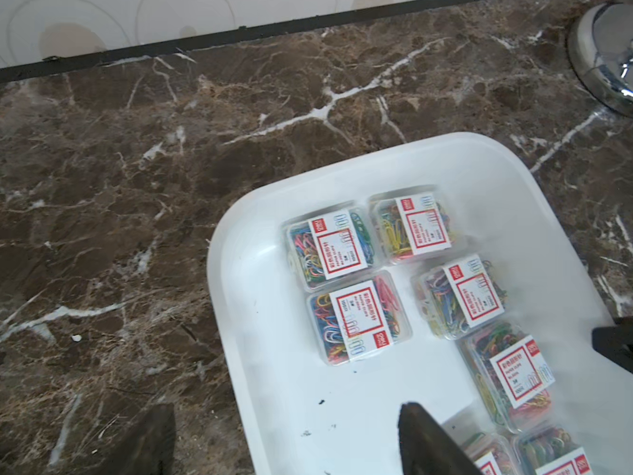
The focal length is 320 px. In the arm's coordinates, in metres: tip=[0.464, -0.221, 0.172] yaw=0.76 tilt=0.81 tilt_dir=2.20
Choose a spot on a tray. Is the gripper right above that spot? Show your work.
Tray: pixel (325, 456)
Where the gripper would land: (257, 384)
Error right in the picture ≈ 0.050 m
Error up in the picture ≈ -0.046 m
Picture right, in the arm's axes = (cos(yaw), sin(yaw)) = (cos(0.76), sin(0.76)) = (0.725, 0.689)
Picture up, in the arm's axes = (-sin(yaw), cos(yaw)) = (-0.689, 0.725)
Move = error right * picture right + error up * picture up = 0.050 * (0.725, 0.689) + (-0.046) * (-0.689, 0.725) = (0.068, 0.001) m
Goal = tip + move = (0.464, -0.221) + (0.068, 0.001) = (0.532, -0.220) m
Distance to move = sqrt(0.068^2 + 0.001^2) = 0.068 m
Lined up (within 0.02 m)? 0.068 >= 0.02, so no
